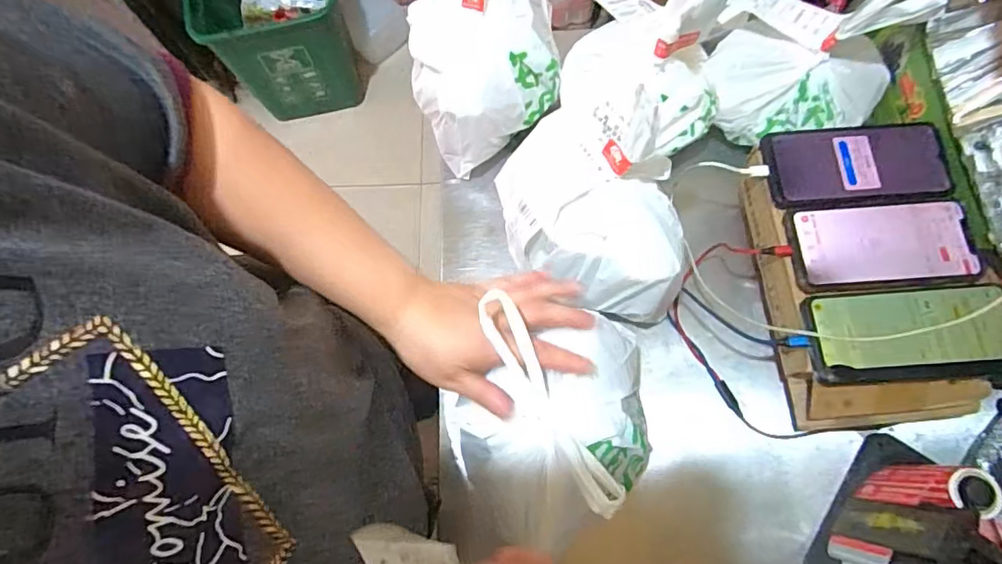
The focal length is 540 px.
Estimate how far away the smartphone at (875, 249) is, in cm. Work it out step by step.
Opposite edges: (794, 250), (966, 238)
Actual size across the line of sight ≈ 15.4 cm
Apparent size = sqrt((966 - 794)^2 + (250 - 238)^2) = 172 px
Depth = focal length * actual size / apparent size = 540 * 15.4 / 172 = 48.3 cm
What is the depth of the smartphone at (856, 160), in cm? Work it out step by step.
Opposite edges: (768, 175), (946, 159)
Actual size across the line of sight ≈ 16.8 cm
Apparent size = sqrt((946 - 768)^2 + (175 - 159)^2) = 179 px
Depth = focal length * actual size / apparent size = 540 * 16.8 / 179 = 50.7 cm
